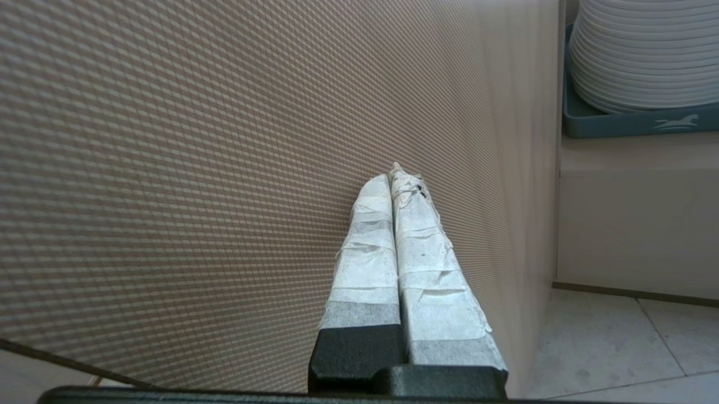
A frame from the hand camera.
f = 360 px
In the comparison between pixel (358, 40) and pixel (576, 292), the closer to the camera is pixel (358, 40).
distance from pixel (319, 168) to pixel (358, 40) is roughly 5 centimetres
From the viewpoint of this photo, pixel (592, 120) is 53 centimetres away.
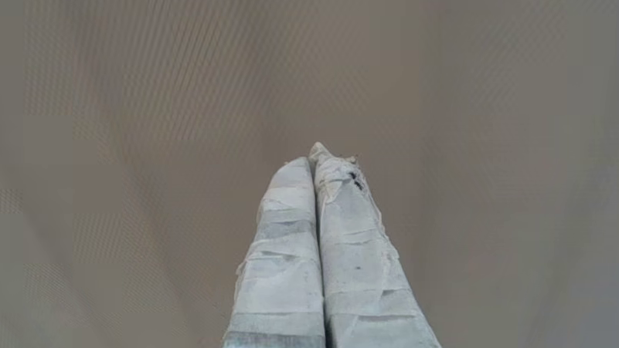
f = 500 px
In the comparison between pixel (475, 210) and pixel (140, 332), the closer to the camera is pixel (475, 210).
distance from pixel (175, 212) to pixel (131, 36) is roughly 7 centimetres
From the viewpoint of this photo, pixel (158, 346) is 25 centimetres away.
